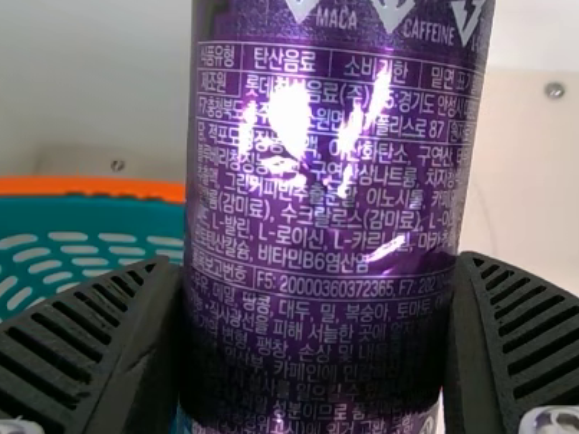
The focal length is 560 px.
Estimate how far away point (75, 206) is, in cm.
33.6
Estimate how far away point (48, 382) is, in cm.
8.2
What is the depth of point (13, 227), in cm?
36.1
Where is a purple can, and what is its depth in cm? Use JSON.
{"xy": [325, 173], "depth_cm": 9.0}
